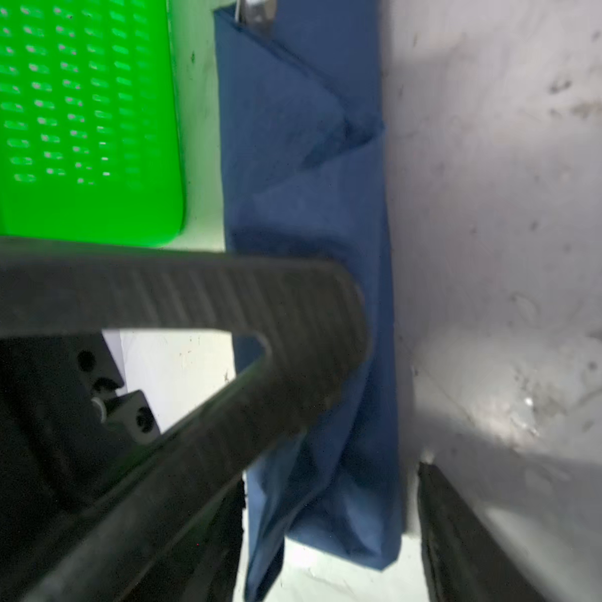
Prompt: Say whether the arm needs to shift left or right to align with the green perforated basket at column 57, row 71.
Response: left

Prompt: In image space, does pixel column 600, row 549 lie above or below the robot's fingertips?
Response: Below.

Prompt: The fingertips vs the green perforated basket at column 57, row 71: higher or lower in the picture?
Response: Lower.

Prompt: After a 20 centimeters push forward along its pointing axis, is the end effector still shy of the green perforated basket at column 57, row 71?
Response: No.

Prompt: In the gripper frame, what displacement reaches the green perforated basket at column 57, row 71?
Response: Left by 13.0 centimeters, up by 10.3 centimeters and forward by 13.3 centimeters.

